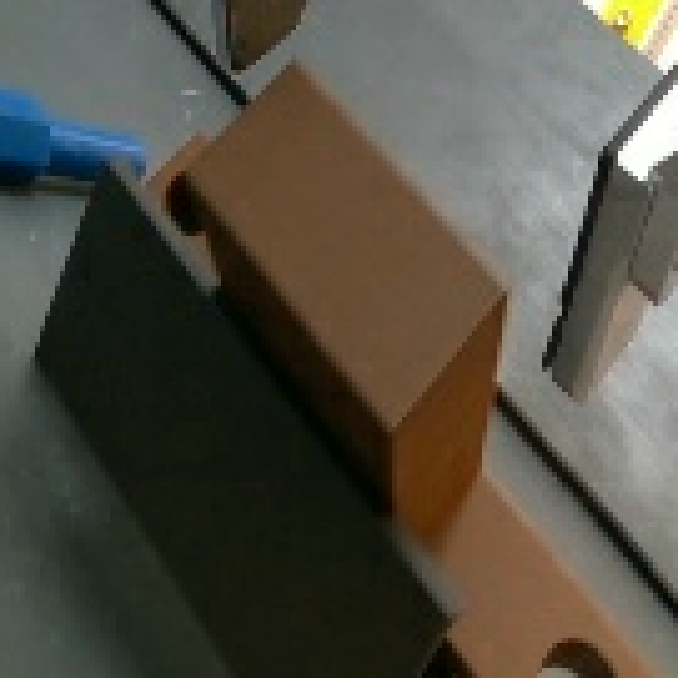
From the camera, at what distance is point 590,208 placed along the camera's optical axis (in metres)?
0.107

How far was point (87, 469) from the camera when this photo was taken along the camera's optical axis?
0.199m

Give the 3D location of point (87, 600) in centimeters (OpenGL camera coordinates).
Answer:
(-5.5, -4.3, -17.2)

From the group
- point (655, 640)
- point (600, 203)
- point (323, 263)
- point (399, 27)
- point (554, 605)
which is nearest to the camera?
point (600, 203)

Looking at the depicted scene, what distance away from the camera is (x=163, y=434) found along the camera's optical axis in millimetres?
191

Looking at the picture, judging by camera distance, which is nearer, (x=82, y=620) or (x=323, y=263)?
(x=323, y=263)

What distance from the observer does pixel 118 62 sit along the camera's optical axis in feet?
1.324

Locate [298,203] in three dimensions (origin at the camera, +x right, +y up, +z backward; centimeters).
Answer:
(-0.8, 2.0, -15.2)

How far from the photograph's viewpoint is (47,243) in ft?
0.840

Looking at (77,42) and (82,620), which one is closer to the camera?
(82,620)

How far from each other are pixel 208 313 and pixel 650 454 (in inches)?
10.45

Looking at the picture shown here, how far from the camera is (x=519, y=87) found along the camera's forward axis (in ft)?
1.513

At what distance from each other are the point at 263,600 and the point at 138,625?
2.8 centimetres

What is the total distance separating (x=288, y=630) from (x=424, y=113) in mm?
326

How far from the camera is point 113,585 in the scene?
179mm

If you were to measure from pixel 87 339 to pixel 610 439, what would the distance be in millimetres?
263

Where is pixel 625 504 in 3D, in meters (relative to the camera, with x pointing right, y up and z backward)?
(0.133, -0.058, -0.363)

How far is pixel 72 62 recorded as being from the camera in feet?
1.211

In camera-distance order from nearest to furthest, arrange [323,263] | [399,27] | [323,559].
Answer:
[323,263] → [323,559] → [399,27]

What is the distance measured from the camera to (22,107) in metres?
0.258

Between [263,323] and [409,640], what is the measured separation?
2.27 inches

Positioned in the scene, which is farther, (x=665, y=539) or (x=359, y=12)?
(x=359, y=12)

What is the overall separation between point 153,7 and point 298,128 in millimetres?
386
